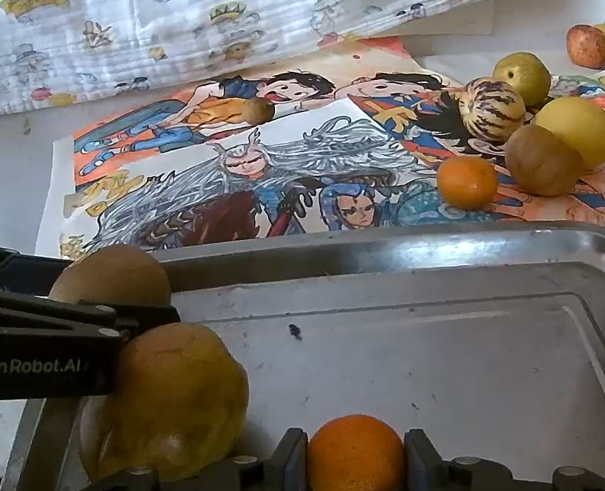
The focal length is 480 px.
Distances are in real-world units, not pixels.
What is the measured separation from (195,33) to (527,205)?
0.350 metres

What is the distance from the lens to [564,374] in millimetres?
173

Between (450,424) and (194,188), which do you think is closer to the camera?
(450,424)

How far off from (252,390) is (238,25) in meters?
0.387

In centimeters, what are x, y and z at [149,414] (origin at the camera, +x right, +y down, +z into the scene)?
(-4.9, 5.1, 13.7)

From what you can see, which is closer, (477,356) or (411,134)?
(477,356)

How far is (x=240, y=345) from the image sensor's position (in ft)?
0.702

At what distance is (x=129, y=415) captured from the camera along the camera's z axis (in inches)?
5.39

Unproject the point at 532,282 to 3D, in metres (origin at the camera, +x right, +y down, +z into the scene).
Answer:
(0.113, 0.016, 0.218)

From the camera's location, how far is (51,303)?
139 mm

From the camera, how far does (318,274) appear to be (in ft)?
0.797

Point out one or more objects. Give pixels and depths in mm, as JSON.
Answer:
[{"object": "mandarin", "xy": [355, 465], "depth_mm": 120}]

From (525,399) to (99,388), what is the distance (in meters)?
0.156

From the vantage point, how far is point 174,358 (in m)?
0.148

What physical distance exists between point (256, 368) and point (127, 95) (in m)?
0.398

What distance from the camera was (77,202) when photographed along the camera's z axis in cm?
33.6

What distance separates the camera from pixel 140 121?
45.9 cm

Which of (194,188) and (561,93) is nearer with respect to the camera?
(194,188)
